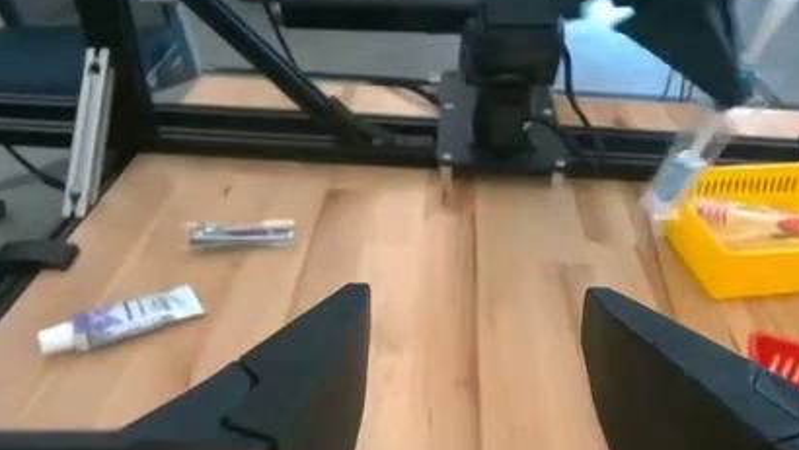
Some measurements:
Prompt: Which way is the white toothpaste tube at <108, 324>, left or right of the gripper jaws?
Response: Left.

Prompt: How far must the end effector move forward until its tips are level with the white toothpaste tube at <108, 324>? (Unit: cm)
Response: 26.4 centimetres.

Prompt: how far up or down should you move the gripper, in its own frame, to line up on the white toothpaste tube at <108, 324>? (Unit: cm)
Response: Down: 16.7 centimetres.

